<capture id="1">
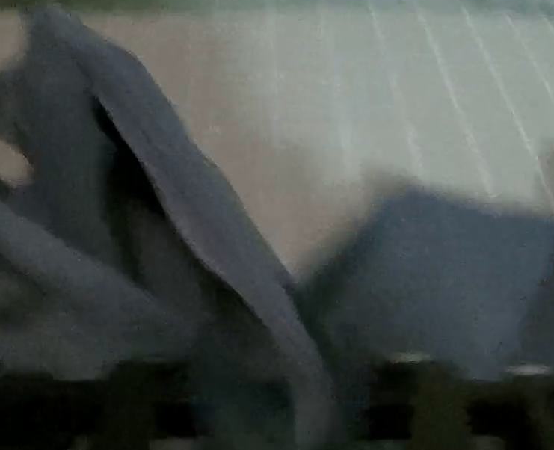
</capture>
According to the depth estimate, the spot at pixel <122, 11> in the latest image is 32.8 cm from the camera.
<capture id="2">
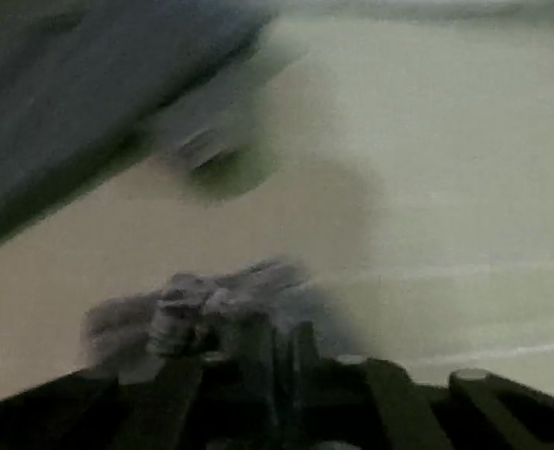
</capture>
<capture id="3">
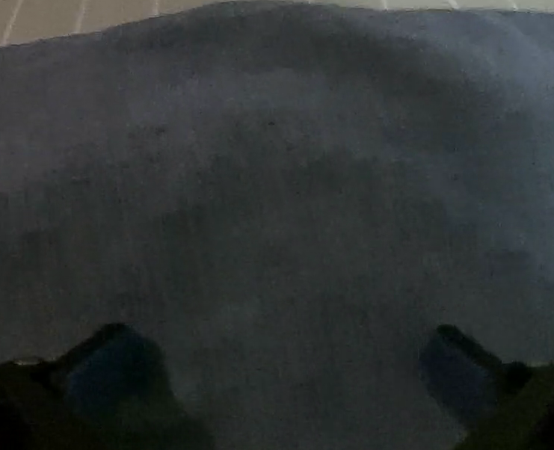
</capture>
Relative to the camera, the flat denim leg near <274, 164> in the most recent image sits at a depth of 18.3 cm.
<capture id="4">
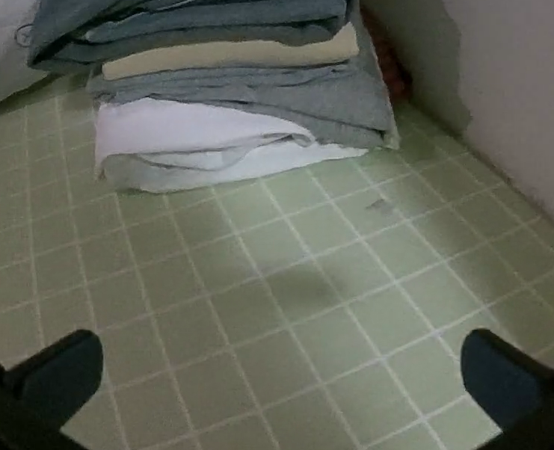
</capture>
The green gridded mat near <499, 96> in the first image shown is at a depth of 28.8 cm.
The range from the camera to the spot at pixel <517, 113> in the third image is 19.2 cm.
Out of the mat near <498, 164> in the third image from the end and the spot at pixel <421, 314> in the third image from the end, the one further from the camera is the mat near <498, 164> in the third image from the end.
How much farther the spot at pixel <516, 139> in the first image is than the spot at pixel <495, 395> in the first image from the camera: 18.9 cm.
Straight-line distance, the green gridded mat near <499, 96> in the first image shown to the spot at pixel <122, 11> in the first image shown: 23.6 cm.
